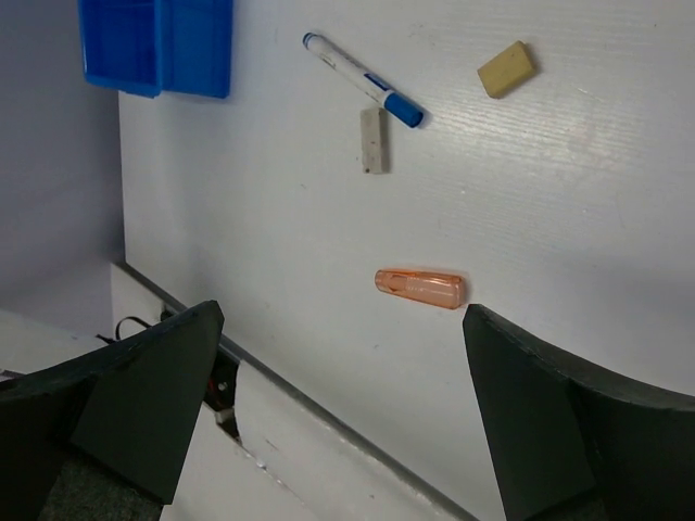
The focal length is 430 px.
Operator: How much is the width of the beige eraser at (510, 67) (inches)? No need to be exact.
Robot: about 1 inch
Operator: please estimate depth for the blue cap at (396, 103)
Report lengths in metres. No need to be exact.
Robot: about 0.34 metres
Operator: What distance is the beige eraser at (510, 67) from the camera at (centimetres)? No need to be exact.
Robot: about 28 centimetres
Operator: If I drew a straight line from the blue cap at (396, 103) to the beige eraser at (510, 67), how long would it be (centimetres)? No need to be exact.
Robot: about 9 centimetres
